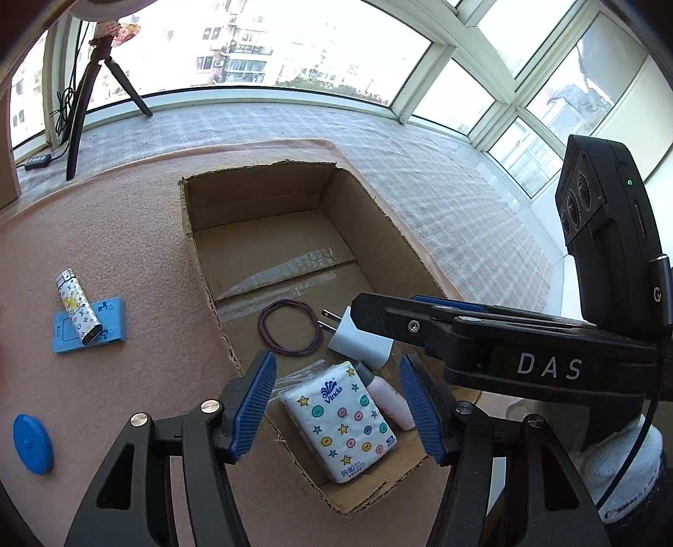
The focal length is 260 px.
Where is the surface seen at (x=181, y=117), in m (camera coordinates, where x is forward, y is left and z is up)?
(0.311, 0.269, 0.291)

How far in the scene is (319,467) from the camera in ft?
0.51

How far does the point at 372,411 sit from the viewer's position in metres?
0.17

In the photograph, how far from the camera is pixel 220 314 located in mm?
189

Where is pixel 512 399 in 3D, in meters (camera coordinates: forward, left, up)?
(0.278, -0.245, -0.157)

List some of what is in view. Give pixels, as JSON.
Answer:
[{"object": "blue plate", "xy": [112, 333]}, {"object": "patterned lighter", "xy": [78, 307]}, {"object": "blue disc", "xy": [33, 444]}]

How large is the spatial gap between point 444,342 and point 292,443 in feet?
0.47

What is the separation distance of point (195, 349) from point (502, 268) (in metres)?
0.53

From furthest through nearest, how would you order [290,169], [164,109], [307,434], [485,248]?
[485,248]
[164,109]
[290,169]
[307,434]

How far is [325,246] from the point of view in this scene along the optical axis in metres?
0.27

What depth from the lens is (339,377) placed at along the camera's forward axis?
6.59 inches

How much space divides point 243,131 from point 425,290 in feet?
1.20

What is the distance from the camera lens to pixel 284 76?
0.43m

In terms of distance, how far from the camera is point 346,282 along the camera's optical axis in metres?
0.26

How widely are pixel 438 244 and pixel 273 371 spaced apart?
1.128ft

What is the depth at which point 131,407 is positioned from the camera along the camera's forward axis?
12.6cm

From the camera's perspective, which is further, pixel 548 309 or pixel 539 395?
pixel 548 309

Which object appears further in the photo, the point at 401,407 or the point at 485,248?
the point at 485,248
